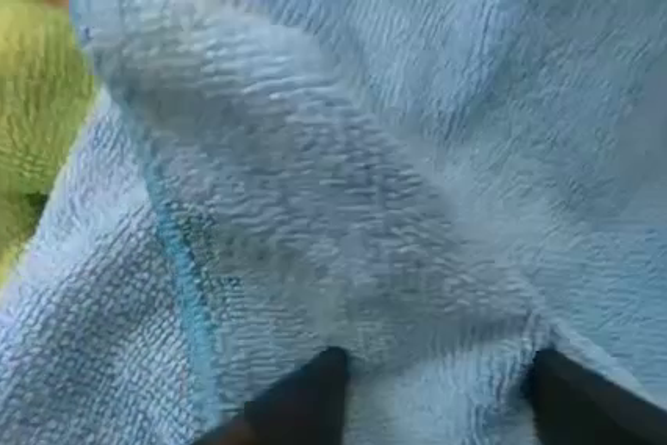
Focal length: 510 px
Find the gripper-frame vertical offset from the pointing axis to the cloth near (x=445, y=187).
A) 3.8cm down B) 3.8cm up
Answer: B
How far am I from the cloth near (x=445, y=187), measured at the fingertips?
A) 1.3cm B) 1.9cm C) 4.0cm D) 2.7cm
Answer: C
